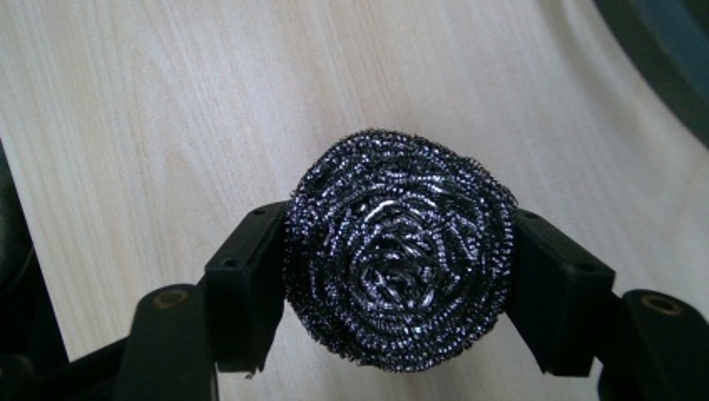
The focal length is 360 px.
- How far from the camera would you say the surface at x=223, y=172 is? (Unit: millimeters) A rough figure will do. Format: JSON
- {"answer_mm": 142}
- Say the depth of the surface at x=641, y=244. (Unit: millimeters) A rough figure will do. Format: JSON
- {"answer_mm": 127}
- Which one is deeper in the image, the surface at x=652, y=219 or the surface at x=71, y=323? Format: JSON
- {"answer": "surface at x=71, y=323"}
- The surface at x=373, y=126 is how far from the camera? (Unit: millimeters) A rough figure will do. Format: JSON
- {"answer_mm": 136}
